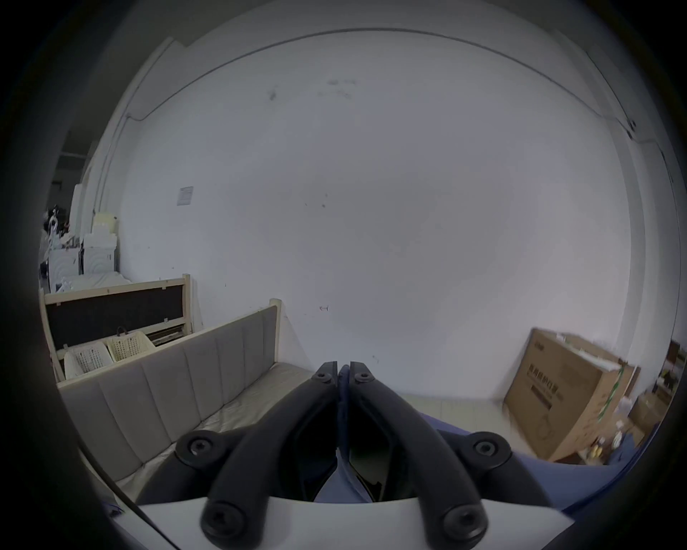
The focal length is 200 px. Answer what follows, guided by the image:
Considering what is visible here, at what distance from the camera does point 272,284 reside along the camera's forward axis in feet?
3.789

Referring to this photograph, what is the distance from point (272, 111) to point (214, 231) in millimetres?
969

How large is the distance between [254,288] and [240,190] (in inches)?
25.98

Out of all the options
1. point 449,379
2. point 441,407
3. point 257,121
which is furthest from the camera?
point 257,121

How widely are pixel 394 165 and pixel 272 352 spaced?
123.8 cm

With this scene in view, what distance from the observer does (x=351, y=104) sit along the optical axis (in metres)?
0.967

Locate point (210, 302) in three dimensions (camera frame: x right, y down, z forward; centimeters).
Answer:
(-98.5, 19.7, 129.0)

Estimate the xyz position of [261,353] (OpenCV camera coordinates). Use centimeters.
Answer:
(-43.2, 40.9, 95.6)

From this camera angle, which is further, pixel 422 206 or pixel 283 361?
pixel 283 361

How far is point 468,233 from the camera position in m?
0.895

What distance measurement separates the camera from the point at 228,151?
46.41 inches

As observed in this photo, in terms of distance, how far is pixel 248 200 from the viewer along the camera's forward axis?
3.793 feet

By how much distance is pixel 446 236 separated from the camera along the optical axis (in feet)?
3.037

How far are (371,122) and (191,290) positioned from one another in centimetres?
175.0

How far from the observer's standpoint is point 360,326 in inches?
41.72

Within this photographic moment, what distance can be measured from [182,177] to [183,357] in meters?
1.706

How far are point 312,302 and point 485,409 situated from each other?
3.924 ft

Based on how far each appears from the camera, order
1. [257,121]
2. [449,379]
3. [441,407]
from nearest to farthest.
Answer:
[441,407]
[449,379]
[257,121]

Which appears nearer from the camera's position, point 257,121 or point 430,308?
point 430,308

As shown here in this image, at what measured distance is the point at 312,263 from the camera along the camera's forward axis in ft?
3.585

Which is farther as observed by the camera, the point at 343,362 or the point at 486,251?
the point at 343,362

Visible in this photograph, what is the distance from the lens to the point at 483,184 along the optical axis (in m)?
0.844

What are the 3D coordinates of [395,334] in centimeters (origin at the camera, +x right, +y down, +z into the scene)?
(27.3, 31.0, 102.0)
